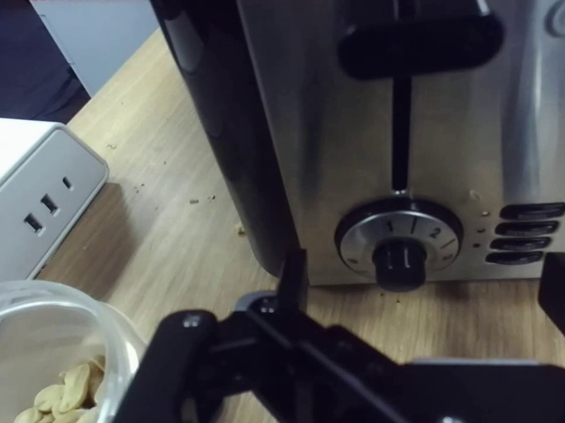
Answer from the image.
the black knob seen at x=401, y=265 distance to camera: 160 millimeters
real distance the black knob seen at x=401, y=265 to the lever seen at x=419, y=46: 81 millimeters
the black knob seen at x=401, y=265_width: 19 millimeters
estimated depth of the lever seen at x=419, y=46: 106 millimeters
